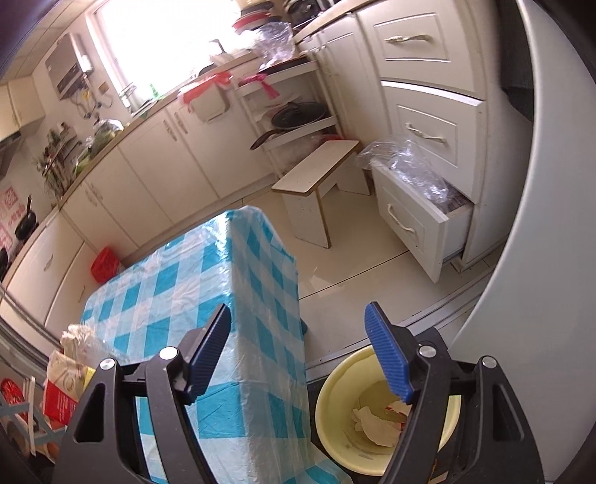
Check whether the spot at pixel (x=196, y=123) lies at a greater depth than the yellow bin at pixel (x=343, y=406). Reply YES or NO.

YES.

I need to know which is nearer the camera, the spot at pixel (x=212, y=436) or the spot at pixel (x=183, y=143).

The spot at pixel (x=212, y=436).

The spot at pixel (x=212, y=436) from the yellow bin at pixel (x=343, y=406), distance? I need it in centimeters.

32.8cm.

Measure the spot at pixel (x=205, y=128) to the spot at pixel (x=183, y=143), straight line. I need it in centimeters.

15.0cm.

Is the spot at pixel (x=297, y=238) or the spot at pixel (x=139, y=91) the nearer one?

The spot at pixel (x=297, y=238).

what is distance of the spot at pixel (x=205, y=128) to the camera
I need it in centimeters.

101.0cm.

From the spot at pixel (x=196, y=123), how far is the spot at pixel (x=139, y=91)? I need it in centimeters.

92.4cm.

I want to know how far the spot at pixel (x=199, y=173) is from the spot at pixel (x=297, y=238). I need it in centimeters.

71.6cm.

